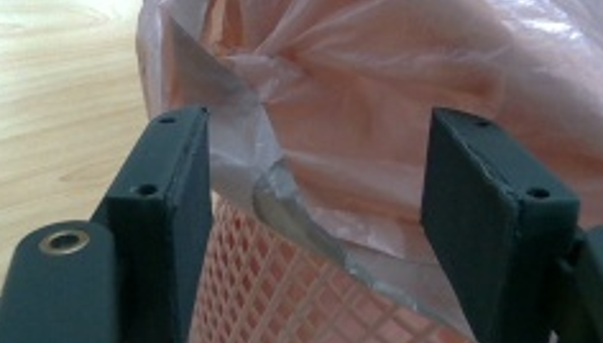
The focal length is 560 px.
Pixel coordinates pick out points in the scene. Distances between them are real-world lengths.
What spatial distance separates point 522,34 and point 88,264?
9.0cm

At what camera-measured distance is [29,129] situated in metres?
0.370

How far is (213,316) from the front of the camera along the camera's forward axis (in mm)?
254

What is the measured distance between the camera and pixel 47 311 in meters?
0.060

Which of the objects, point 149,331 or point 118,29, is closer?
point 149,331

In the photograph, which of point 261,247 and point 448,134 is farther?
point 261,247

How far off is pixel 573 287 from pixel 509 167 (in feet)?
0.064

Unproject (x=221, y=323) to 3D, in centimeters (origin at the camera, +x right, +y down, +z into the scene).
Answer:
(-3.6, 6.8, 24.7)

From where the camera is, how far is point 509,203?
0.077 m

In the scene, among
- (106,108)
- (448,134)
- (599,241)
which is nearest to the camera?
(599,241)

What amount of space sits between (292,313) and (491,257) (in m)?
0.136

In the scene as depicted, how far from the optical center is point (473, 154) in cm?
8.8

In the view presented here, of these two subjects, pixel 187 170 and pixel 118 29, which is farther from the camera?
pixel 118 29

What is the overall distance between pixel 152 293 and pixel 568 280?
0.058 m

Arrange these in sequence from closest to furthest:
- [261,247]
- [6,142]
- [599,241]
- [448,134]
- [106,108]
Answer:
[599,241] < [448,134] < [261,247] < [6,142] < [106,108]

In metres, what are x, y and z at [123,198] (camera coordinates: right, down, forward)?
(-0.025, 0.004, 0.076)

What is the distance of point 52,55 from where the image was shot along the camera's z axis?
434 millimetres

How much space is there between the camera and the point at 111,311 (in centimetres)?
6.1

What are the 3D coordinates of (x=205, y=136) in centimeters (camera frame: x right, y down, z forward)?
(-1.8, -0.6, 10.2)

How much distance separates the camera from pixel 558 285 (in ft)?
0.256

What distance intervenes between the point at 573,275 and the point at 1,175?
344mm

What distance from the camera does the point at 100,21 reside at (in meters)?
0.494
